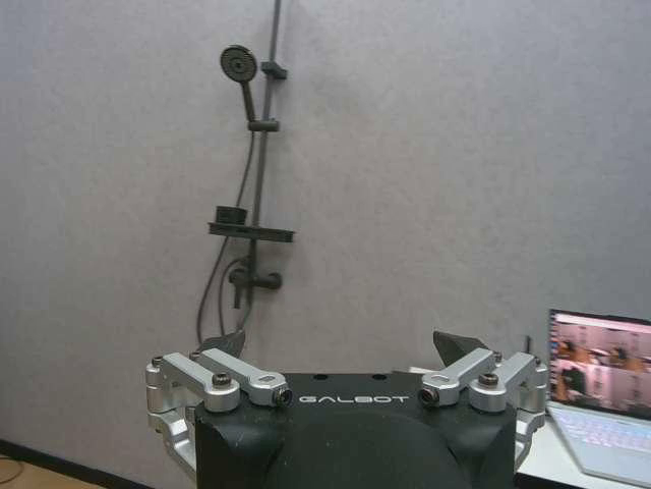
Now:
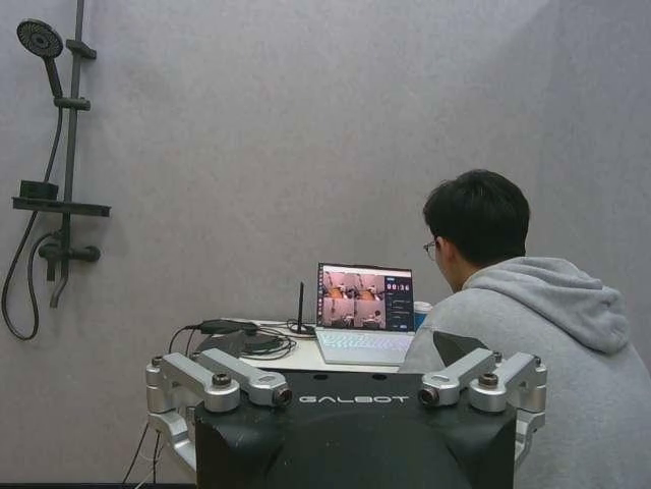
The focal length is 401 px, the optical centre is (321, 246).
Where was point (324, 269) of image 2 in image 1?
[559, 319]
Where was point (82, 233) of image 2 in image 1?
[267, 259]
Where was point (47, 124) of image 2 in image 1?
[241, 149]
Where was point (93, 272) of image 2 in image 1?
[275, 300]
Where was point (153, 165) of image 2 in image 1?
[338, 185]
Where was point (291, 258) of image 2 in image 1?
[503, 297]
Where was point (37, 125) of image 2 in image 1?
[232, 151]
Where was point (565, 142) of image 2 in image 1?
out of view
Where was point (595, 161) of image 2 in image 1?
out of view
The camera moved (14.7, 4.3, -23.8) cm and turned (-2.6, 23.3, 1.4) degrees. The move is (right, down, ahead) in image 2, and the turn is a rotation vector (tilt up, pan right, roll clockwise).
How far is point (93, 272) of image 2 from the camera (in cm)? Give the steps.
In image 1: (275, 300)
Lens distortion: small
Without the rotation = (275, 300) rotated by (2.6, -23.3, -1.4) degrees = (93, 291)
Parallax in y = 291 - 272 = 19 px
Pixels from centre = 291 - 246 = 45 px
Depth = (focal length * move down - pixels from centre * move ahead) / parallax = (401 * 4.3 - 45 * (-23.8)) / 19 = (1724.3 - (-1071)) / 19 = 2795.3 / 19 = 147.1 cm
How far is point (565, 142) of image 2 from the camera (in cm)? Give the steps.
In image 1: out of view, so can't triangulate
Estimated depth ≈ 153.2 cm
